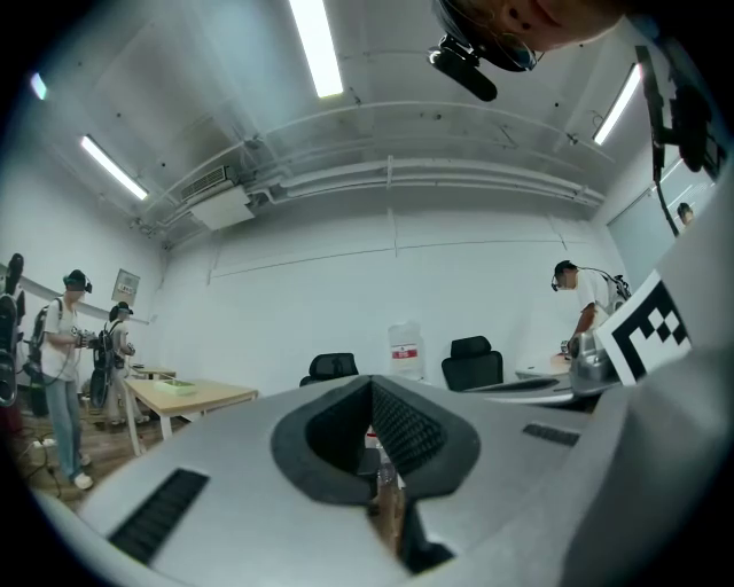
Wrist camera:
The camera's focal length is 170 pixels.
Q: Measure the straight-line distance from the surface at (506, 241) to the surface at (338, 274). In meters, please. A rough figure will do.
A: approximately 2.0m
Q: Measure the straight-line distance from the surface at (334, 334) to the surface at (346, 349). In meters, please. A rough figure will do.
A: approximately 0.2m
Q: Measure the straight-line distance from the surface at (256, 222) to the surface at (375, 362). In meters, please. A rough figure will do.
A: approximately 2.3m
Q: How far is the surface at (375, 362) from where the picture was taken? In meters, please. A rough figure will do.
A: approximately 1.4m
